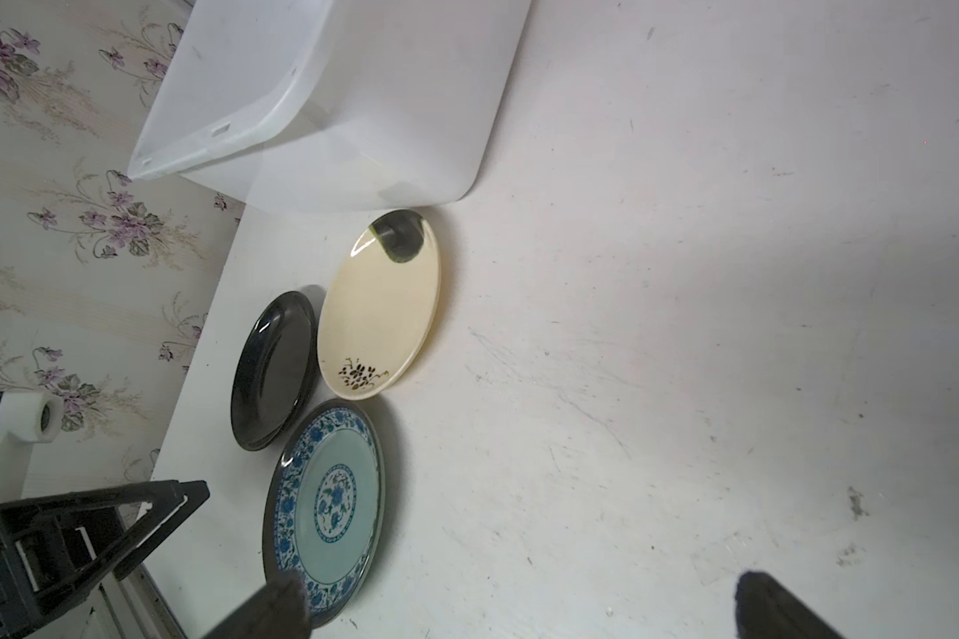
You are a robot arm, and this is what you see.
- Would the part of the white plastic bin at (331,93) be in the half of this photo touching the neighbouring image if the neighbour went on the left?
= yes
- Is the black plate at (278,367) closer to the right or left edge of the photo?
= left
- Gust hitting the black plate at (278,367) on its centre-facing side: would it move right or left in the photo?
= left
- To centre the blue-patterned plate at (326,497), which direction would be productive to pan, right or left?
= left
